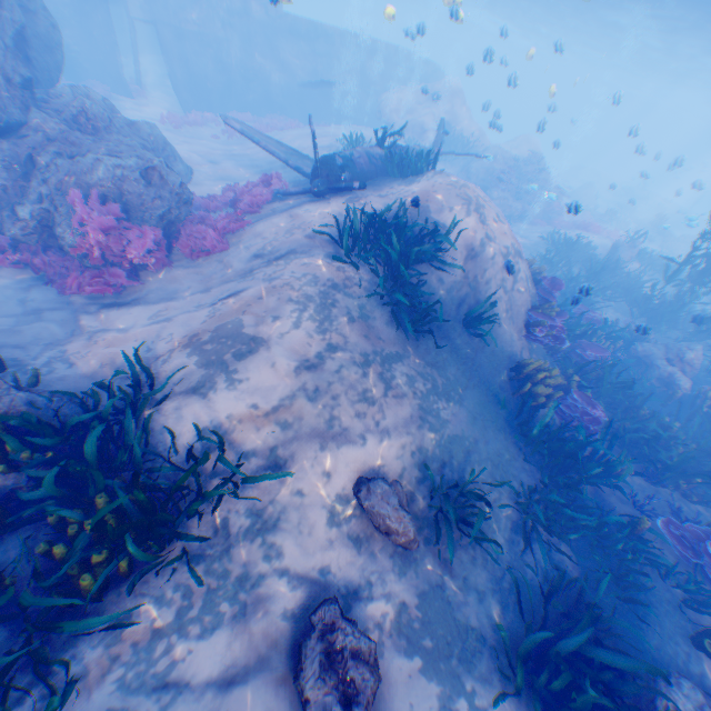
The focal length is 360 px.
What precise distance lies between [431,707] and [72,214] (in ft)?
36.4

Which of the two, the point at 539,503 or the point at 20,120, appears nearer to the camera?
the point at 539,503

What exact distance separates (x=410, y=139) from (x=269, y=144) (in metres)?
15.5

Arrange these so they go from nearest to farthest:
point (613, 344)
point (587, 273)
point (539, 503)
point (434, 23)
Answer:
point (539, 503) → point (613, 344) → point (587, 273) → point (434, 23)

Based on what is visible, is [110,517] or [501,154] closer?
[110,517]

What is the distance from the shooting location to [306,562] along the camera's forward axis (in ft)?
16.1

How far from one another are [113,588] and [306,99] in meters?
31.5

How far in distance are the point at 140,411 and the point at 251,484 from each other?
206 cm

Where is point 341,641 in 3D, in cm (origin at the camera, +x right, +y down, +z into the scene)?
(-16, 338, 420)

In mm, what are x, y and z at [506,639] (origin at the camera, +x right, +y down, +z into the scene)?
(2125, 4008, 5020)

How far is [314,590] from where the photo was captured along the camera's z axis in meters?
4.79

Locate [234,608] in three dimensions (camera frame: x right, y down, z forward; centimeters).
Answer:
(-147, 308, 434)

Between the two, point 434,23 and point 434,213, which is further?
point 434,23

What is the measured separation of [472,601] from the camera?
5402 mm

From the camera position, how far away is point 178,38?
69.4 feet

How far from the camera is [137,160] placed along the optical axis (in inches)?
358

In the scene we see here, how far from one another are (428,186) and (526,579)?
907cm

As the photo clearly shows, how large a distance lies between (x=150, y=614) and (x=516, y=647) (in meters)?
4.96

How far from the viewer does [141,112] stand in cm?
2038

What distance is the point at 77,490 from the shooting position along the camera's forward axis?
4.77 m

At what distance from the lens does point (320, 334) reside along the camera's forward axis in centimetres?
645

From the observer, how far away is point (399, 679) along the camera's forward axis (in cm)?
442

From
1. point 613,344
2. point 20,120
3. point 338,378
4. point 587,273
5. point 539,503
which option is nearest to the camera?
point 338,378
